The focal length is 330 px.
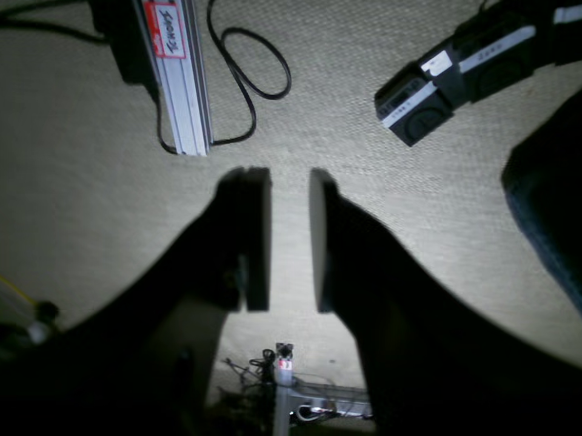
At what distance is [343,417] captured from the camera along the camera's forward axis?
5.311ft

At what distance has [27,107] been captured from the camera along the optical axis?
27.87 inches

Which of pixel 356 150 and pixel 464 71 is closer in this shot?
pixel 464 71

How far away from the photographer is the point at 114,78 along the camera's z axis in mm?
645

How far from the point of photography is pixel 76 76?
651mm

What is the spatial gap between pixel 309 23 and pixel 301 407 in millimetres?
1615

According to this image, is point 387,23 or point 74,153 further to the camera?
point 74,153

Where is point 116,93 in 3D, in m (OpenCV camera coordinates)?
(-0.353, -0.251, 0.666)

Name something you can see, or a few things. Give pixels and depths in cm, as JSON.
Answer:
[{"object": "black arm segment", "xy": [446, 85], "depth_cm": 54.0}]

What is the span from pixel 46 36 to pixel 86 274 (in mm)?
757

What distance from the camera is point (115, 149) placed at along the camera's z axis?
0.755 metres

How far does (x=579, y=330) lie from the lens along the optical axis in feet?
3.442

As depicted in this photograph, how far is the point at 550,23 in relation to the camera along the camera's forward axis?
46.1 centimetres

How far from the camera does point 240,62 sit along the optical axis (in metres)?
0.595

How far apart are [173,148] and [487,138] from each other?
2.139 feet

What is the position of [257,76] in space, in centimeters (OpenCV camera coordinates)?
(-6.2, -25.9, 60.9)

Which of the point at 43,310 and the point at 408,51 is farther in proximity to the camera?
the point at 43,310

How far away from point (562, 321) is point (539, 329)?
7.0 cm
